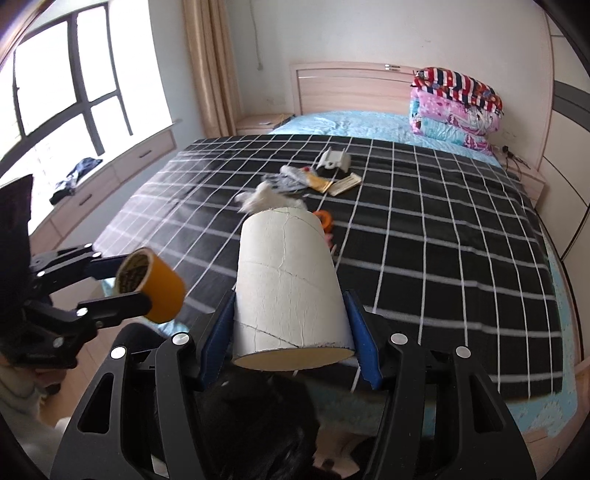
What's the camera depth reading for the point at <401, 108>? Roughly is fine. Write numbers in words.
fifty-eight inches
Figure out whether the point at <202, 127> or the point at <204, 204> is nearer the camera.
the point at <204, 204>
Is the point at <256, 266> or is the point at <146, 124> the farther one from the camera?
the point at <146, 124>
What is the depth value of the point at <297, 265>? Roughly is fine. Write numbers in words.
four inches
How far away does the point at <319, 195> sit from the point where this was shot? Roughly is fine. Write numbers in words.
thirteen inches
